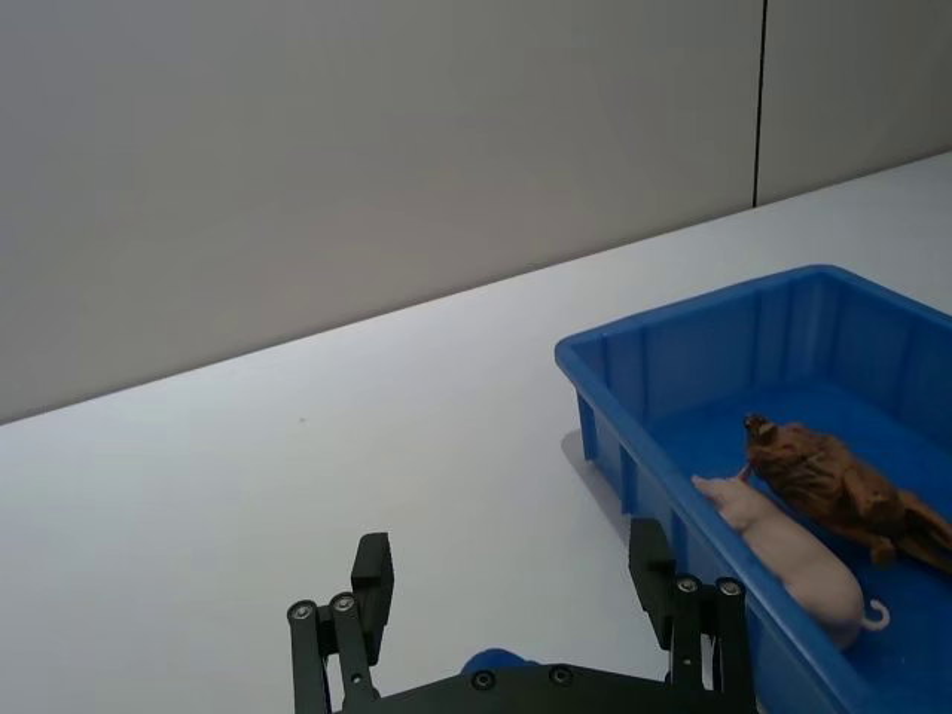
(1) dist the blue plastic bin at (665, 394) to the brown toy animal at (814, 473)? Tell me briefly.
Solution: About 10.1 cm.
